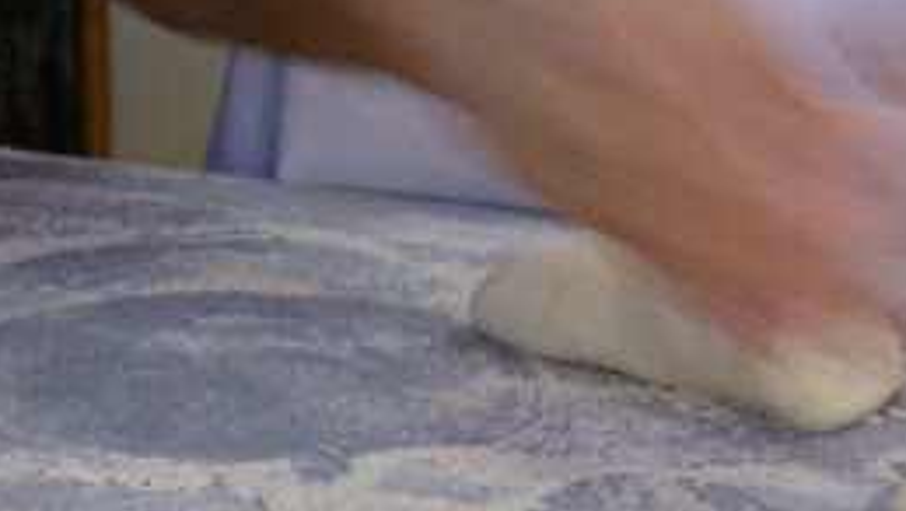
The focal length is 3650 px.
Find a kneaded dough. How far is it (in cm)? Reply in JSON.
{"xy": [680, 341], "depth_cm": 132.8}
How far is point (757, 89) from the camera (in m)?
1.13
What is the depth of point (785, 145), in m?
1.12
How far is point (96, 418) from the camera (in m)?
1.31
